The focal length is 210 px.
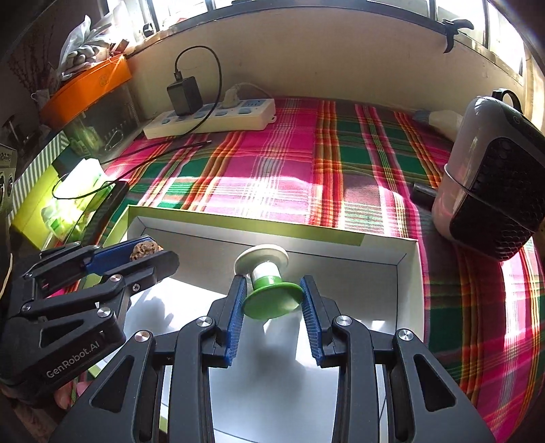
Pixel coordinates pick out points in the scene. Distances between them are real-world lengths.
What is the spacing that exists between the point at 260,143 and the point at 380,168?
0.501 ft

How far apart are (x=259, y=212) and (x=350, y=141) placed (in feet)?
0.531

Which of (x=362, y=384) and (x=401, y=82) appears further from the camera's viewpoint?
(x=401, y=82)

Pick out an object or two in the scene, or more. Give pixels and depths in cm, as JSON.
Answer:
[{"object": "white box", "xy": [410, 290], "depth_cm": 10.6}, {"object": "green-white spool", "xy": [269, 286], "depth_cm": 9.8}]

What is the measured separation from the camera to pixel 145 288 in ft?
0.336

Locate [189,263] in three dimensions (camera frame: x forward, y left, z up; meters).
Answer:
(0.162, 0.067, -0.029)

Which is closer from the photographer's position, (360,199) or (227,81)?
(360,199)

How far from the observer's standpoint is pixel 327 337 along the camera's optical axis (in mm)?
73

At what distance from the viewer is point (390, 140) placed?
241 mm

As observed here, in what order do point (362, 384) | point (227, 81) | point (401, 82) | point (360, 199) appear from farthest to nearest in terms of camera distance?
1. point (227, 81)
2. point (401, 82)
3. point (360, 199)
4. point (362, 384)

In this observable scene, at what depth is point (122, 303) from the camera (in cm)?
7.9

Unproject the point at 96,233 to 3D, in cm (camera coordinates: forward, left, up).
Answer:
(19.7, 21.9, -0.6)

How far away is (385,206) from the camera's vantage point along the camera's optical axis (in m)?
0.173

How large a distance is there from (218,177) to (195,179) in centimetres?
2.9

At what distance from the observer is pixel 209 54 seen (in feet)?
0.981

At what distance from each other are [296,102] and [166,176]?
0.261 meters

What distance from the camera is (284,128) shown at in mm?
279

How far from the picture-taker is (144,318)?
0.137 meters
